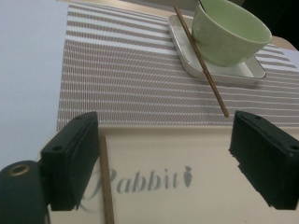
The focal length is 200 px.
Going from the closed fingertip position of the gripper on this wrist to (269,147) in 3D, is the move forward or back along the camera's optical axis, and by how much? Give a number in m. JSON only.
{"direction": "back", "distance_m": 0.039}

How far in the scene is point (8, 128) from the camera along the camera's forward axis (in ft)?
0.544

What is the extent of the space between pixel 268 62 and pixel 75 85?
1.228 ft

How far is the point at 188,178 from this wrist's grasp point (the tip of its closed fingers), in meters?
0.095

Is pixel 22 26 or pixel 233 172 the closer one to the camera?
pixel 233 172

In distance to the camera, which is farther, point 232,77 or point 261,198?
point 232,77

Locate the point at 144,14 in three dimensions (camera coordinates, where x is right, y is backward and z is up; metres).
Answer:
(-0.010, -0.376, 0.183)

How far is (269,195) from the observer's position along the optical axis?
0.074 metres

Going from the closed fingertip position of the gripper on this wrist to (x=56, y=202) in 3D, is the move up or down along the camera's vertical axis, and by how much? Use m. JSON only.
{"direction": "down", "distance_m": 0.023}

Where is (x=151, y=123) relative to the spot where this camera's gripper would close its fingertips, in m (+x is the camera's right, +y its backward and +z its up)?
(-0.006, -0.104, -0.006)

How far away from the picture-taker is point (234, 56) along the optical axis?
0.290 metres

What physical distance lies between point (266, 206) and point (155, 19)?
327mm

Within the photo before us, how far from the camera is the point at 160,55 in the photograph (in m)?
0.300

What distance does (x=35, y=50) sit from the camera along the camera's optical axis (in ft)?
0.753

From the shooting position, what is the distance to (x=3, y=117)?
6.71 inches

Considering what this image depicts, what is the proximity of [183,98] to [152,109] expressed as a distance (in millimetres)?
51

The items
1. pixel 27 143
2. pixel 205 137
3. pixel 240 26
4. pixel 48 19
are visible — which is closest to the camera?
pixel 27 143

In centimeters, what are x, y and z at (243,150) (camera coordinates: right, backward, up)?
(4.1, -8.9, -1.7)

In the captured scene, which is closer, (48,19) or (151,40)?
(48,19)

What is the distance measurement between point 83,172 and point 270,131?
7.3 cm

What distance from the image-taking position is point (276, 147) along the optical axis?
71 millimetres

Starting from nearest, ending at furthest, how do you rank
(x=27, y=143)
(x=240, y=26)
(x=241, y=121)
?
(x=241, y=121)
(x=27, y=143)
(x=240, y=26)

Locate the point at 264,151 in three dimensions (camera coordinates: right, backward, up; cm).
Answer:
(4.3, -7.7, -1.5)

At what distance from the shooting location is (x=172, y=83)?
0.882ft

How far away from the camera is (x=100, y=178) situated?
0.527 feet

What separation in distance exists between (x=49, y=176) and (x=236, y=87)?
30.3cm

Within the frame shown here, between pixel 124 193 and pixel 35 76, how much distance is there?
0.496 feet
